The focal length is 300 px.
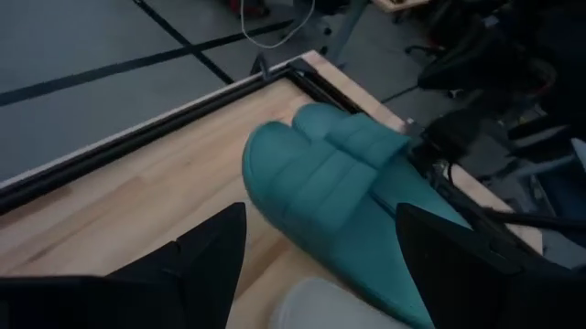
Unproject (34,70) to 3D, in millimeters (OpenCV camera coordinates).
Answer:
(-1269, -474, 1427)

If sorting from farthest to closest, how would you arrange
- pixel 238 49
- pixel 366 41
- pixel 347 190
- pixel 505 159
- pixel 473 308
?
pixel 366 41 > pixel 238 49 > pixel 505 159 > pixel 347 190 > pixel 473 308

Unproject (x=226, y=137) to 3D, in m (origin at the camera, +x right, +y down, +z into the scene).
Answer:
(-0.122, -0.055, 0.531)

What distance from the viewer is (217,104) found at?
21.95 inches

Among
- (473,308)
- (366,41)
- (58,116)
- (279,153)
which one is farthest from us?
(366,41)

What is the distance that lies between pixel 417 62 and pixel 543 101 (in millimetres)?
3608

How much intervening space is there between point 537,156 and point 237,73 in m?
1.986

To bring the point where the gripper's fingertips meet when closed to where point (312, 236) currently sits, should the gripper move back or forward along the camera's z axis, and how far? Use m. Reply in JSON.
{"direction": "forward", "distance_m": 0.153}

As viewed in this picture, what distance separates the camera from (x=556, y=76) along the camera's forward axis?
0.753 ft

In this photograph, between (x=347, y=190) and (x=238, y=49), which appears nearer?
(x=347, y=190)

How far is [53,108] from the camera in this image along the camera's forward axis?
135.1 centimetres

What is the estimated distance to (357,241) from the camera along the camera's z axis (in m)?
0.287

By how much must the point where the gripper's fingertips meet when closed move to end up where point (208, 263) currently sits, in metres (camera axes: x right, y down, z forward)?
(-0.031, 0.004, -0.038)

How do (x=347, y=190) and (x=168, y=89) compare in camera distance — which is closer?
(x=347, y=190)

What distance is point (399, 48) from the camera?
11.374 ft

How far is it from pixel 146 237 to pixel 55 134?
4.148 feet

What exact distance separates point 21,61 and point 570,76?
200.8cm

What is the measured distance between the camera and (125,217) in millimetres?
384

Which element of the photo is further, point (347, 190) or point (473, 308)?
point (347, 190)

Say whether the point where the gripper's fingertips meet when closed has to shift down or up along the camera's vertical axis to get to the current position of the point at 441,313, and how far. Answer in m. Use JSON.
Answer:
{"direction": "down", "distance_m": 0.021}

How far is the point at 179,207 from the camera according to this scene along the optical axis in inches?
16.59

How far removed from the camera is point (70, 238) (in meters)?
0.347

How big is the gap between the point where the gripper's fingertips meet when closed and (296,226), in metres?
0.161

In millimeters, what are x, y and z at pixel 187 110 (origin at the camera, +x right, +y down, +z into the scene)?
(-186, -100, 510)

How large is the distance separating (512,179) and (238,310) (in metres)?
2.125

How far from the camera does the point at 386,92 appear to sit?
106.69 inches

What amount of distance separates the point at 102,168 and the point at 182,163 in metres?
0.108
